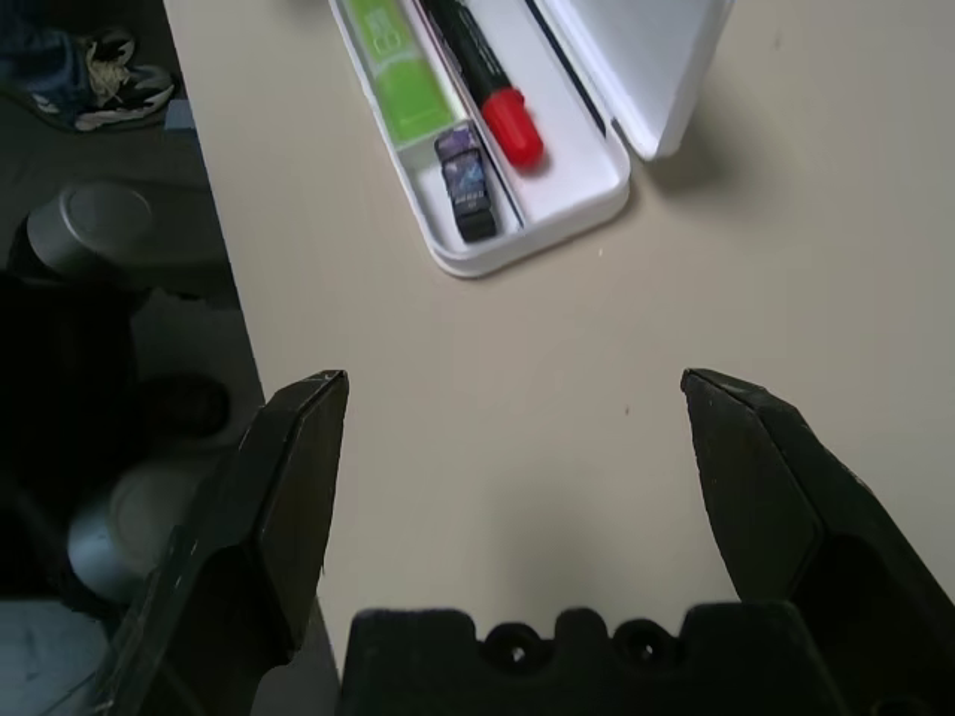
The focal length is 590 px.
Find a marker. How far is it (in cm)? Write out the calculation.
Position in the image: (499, 100)
Opposite edges: (469, 89), (503, 70)
Apparent size = √((503 − 469)² + (89 − 70)²) = 39 px
Real size ≈ 1.6 cm
Depth = focal length × real size / apparent size = 590 × 1.6 / 39 = 24.2 cm
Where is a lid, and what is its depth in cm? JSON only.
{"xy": [645, 51], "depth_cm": 20.1}
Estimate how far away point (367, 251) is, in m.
0.254
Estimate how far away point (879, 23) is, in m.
0.237
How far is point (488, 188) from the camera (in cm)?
24.8
